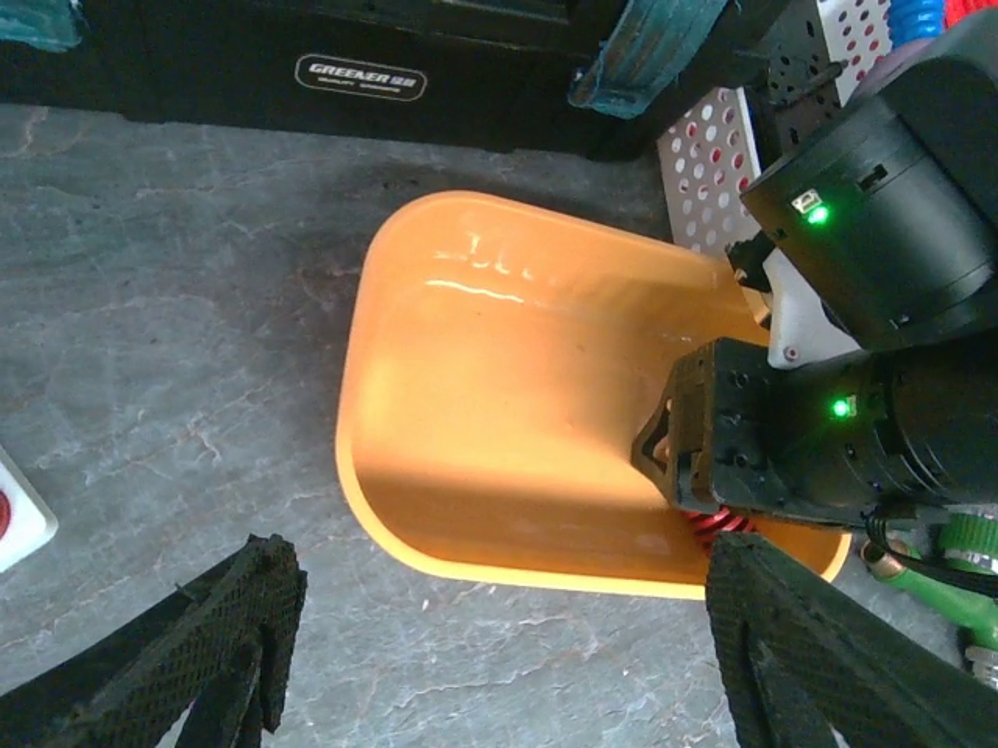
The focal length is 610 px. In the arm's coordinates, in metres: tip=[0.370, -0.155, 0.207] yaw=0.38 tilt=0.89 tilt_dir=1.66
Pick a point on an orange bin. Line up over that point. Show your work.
Orange bin: pixel (521, 331)
Where the gripper would land: (367, 617)
Gap right in the image ≈ 0.069 m
Gap up in the image ≈ 0.147 m
Image right, in the arm's axes = (cos(yaw), sin(yaw)) = (cos(0.38), sin(0.38)) = (0.929, 0.371)
Image up, in the arm's axes = (-sin(yaw), cos(yaw)) = (-0.371, 0.929)
Move = gap right × image right + gap up × image up = 0.069 × (0.929, 0.371) + 0.147 × (-0.371, 0.929) = (0.010, 0.162) m
Target = tip + move = (0.370, -0.155) + (0.010, 0.162) = (0.380, 0.007) m
Distance to move = √(0.010² + 0.162²) = 0.162 m
Lined up before moving (within 0.02 m)? 0.162 ≥ 0.02, so no
